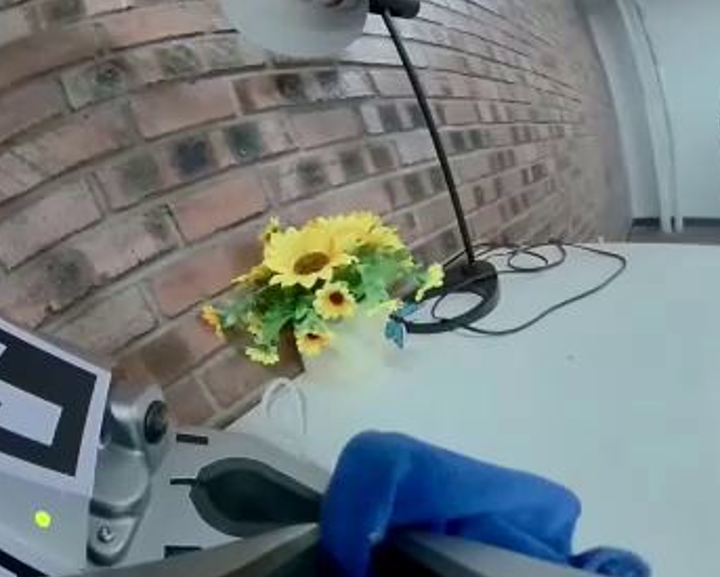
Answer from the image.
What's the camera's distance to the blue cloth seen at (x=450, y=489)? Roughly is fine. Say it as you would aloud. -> ninety-one millimetres
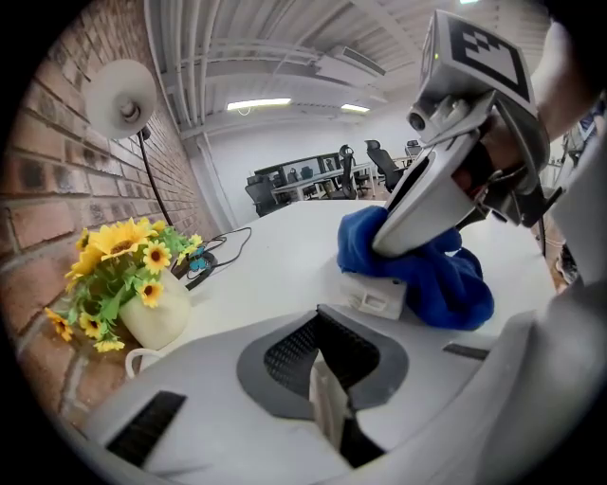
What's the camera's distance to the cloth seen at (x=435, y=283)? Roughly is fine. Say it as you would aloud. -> eighty-one millimetres
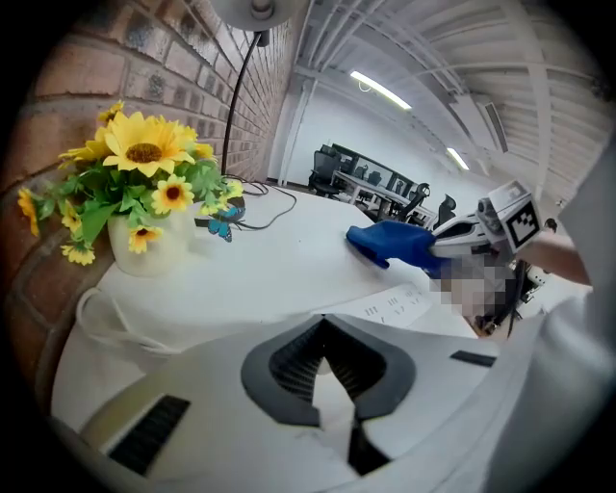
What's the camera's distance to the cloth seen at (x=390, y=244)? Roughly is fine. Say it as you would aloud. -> two hundred fifty-nine millimetres
